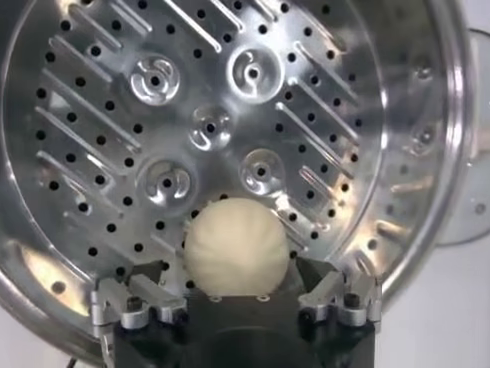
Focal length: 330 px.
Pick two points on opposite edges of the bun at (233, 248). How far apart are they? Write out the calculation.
Real span ≈ 7.9 cm
Edges: (184, 249), (289, 247)
Span in pixels = √((289 - 184)² + (249 - 247)²) = 105 px
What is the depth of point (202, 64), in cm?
23.3
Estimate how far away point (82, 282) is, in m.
0.23
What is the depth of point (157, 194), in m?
0.24
